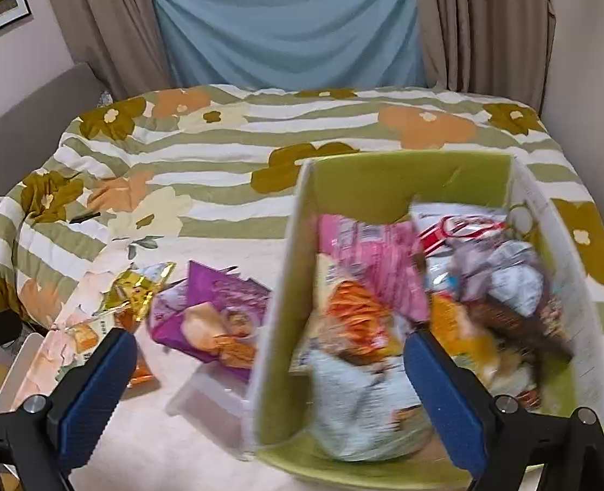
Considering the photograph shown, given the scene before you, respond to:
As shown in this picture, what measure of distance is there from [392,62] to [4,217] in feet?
5.306

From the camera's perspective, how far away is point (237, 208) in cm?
80.5

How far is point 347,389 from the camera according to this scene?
0.202m

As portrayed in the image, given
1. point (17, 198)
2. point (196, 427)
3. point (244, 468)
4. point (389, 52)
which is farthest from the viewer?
point (389, 52)

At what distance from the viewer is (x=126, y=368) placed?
3.64 inches

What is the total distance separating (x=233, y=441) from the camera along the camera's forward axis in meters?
0.260

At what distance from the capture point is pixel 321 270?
29.7cm

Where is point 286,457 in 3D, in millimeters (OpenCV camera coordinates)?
(-6, 127, 171)

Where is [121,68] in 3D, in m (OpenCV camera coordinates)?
(-0.844, -0.855, 1.261)

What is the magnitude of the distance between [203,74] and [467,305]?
166.5 centimetres

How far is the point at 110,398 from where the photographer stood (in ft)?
0.262

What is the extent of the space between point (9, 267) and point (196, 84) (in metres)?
1.270

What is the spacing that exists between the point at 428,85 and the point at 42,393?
160.6cm

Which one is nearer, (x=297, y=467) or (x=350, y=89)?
(x=297, y=467)

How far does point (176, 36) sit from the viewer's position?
1326mm

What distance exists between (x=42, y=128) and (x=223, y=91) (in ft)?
2.694

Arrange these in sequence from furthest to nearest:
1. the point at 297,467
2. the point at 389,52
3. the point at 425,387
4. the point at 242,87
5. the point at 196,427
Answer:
the point at 242,87 → the point at 389,52 → the point at 196,427 → the point at 297,467 → the point at 425,387

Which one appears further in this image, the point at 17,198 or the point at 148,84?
the point at 148,84

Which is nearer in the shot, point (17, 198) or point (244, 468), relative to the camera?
point (244, 468)

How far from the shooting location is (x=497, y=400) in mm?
71

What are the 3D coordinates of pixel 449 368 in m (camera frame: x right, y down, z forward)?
(0.044, 0.036, 0.087)

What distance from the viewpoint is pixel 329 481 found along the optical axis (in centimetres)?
14.9

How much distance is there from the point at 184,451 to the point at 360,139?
0.849 m
